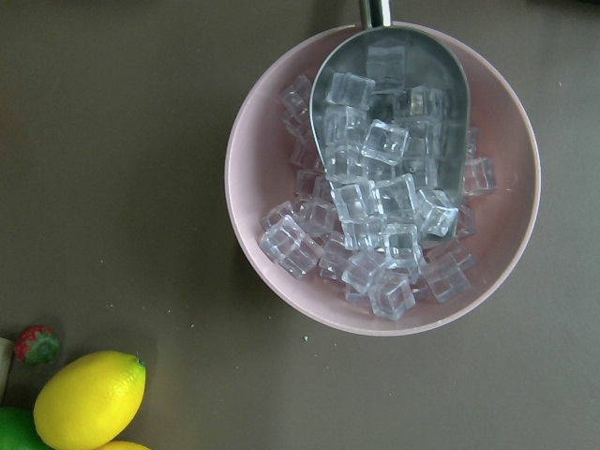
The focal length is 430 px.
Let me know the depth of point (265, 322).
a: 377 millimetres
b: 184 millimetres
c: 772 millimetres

a: 377 millimetres

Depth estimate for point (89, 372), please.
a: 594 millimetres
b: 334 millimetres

b: 334 millimetres

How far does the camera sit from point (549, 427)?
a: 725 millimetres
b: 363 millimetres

b: 363 millimetres

